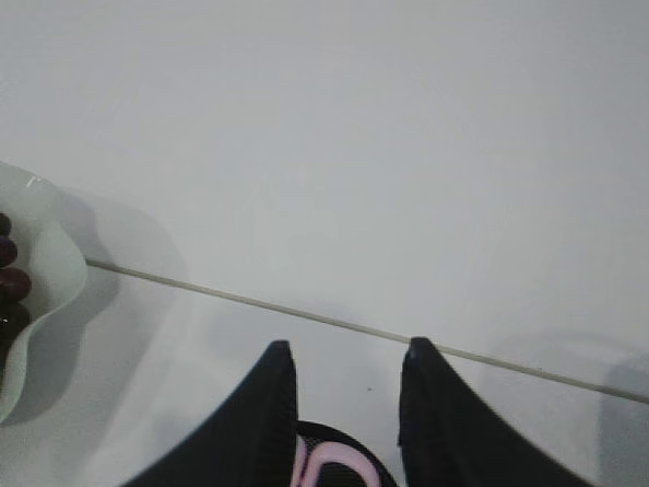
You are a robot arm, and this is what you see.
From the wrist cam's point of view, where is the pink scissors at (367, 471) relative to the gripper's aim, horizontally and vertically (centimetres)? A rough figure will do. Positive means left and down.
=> -1, 7
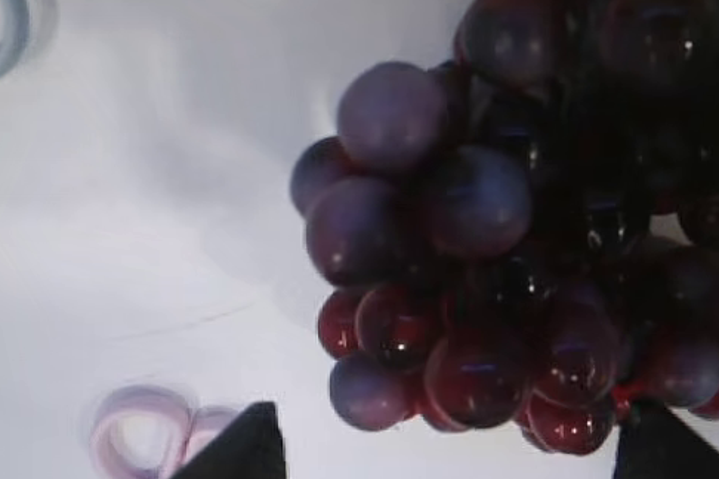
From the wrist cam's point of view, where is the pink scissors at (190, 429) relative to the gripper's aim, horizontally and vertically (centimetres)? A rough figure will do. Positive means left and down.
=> 7, 6
